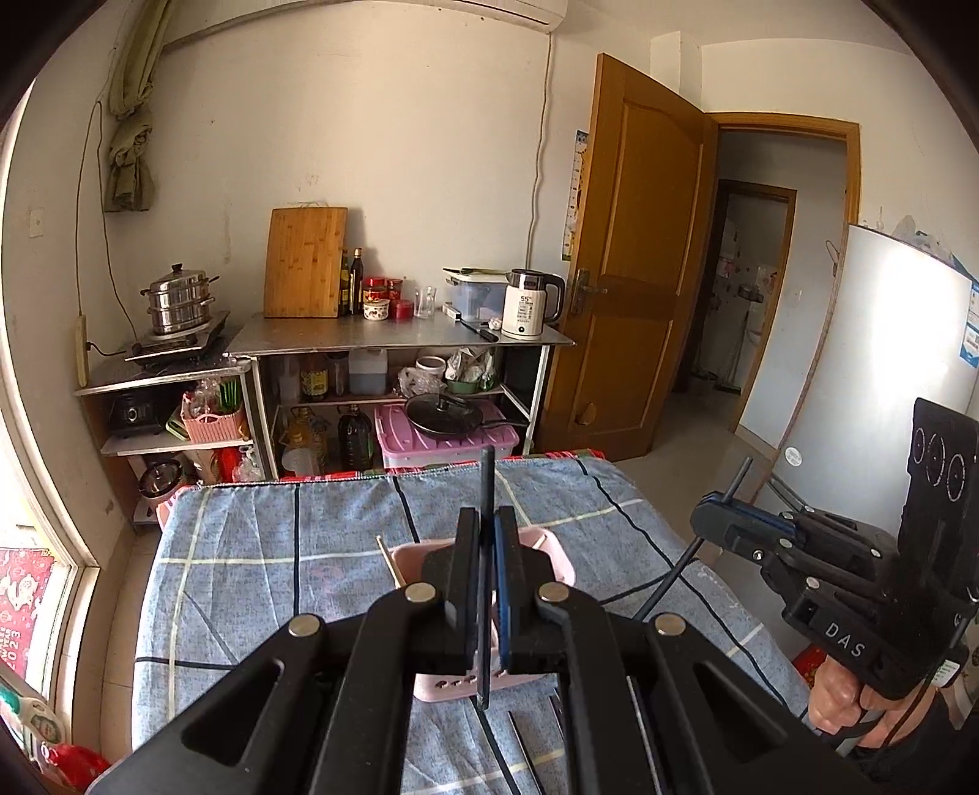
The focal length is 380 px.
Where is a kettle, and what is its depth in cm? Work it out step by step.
Position in the image: (525, 304)
Opposite edges: (530, 338), (537, 271)
Apparent size = √((537 − 530)² + (338 − 271)²) = 67 px
Actual size ≈ 23.4 cm
Distance = focal length × actual size / apparent size = 380 × 23.4 / 67 = 132.7 cm
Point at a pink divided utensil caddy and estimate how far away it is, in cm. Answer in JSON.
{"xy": [429, 688], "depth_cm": 28.1}
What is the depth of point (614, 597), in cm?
42.1
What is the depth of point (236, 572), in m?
0.370
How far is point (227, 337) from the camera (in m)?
1.103
